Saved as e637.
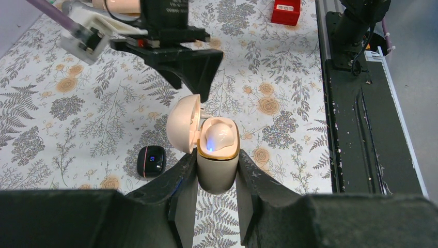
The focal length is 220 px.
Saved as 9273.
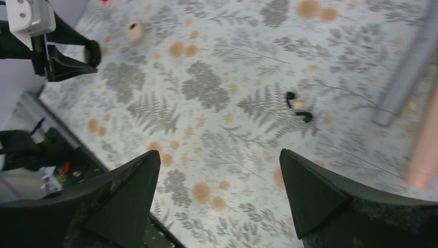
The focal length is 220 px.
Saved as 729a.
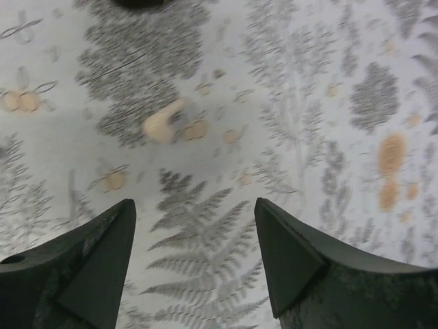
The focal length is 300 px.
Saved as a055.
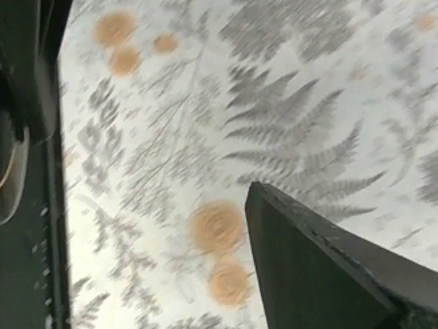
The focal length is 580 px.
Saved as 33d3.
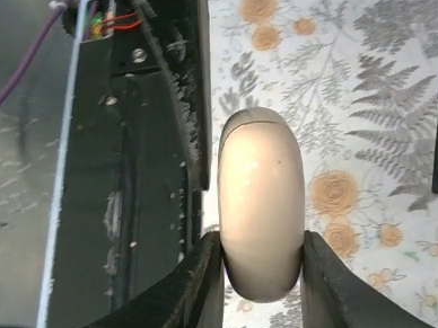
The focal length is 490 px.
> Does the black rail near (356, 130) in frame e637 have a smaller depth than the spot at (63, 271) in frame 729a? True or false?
false
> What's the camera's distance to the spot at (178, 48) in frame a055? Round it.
~49 cm
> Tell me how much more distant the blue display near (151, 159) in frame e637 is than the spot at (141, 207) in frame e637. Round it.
~30 cm
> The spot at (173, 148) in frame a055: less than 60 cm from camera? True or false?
true
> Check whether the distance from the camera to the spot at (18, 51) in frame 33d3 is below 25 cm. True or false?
false
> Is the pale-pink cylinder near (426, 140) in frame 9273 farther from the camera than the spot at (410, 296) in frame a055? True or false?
true
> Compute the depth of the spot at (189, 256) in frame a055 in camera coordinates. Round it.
~42 cm
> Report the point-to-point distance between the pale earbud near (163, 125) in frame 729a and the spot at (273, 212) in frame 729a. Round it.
~9 cm
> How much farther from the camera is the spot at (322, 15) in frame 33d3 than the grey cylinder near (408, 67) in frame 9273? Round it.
15 cm
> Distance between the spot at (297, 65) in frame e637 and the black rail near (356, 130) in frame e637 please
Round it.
~18 cm
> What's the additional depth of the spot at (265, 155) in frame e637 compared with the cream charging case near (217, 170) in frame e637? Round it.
~27 cm
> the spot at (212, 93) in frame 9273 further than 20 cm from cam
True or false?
true
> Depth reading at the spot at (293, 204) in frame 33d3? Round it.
~12 cm
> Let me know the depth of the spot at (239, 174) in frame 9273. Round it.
~43 cm
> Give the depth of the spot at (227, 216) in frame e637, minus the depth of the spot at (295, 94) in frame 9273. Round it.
-7 cm
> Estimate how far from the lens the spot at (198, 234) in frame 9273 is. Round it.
~44 cm
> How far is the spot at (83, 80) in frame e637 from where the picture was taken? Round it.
~46 cm
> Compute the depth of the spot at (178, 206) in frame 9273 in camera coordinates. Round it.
~47 cm
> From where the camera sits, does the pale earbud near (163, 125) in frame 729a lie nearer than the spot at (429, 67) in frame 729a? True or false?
true
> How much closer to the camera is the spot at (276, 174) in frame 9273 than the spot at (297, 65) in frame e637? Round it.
8 cm
